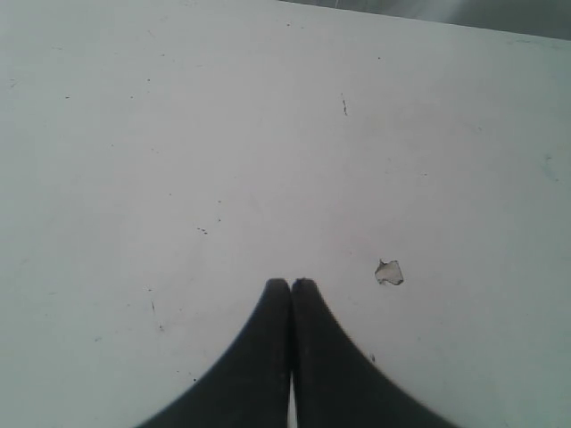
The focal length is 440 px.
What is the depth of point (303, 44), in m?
0.516
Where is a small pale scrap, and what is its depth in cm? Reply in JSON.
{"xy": [390, 272], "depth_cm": 30.8}
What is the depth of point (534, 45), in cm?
58.3
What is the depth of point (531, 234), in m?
0.355
